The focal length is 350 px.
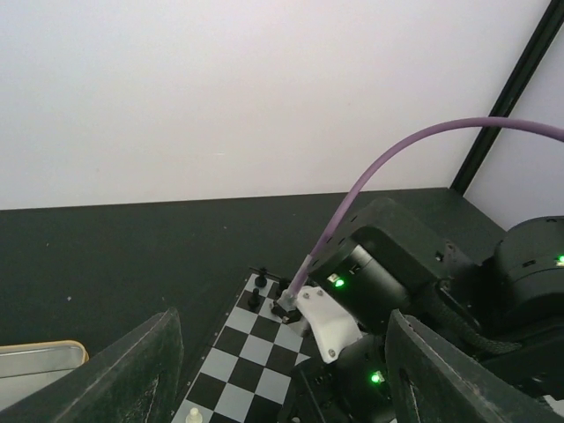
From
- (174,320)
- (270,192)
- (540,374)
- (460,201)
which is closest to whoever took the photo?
(174,320)

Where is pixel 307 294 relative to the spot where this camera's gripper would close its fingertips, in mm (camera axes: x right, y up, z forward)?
(19, -34, 191)

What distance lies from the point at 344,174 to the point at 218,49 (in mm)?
369

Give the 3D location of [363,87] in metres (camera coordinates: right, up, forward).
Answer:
(0.150, 0.235, 0.643)

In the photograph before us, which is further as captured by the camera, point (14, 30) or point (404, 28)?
point (404, 28)

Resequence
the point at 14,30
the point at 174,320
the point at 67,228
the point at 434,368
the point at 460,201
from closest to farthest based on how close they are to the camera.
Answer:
the point at 434,368, the point at 174,320, the point at 14,30, the point at 67,228, the point at 460,201

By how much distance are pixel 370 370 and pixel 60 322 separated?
365 millimetres

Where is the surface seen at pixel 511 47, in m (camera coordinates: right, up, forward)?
(0.466, 0.340, 0.698)

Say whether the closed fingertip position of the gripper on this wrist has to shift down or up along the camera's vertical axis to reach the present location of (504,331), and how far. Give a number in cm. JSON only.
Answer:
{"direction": "down", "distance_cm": 2.4}

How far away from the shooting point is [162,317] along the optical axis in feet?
0.279

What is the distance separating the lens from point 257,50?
53.9 cm

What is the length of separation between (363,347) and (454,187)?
2.576 feet

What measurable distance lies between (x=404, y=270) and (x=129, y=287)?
0.391m

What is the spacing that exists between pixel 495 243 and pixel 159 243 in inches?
25.66

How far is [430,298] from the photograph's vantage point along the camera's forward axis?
0.597 feet

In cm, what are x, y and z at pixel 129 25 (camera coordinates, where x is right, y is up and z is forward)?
(-20.9, 25.4, 46.3)

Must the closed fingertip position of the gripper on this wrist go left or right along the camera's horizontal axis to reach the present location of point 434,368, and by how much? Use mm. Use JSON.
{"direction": "right", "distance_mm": 28}

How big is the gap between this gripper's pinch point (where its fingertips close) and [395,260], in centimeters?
11.0

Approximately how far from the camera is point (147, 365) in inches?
2.90

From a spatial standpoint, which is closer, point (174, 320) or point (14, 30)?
point (174, 320)

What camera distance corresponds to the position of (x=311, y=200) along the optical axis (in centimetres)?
71.0

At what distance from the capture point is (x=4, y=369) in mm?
334

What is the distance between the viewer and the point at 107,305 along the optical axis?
432 mm

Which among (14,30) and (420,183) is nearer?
(14,30)

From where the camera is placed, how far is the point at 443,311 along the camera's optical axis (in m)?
0.178

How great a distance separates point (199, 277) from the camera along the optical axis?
0.494 metres

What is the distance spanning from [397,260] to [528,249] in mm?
67
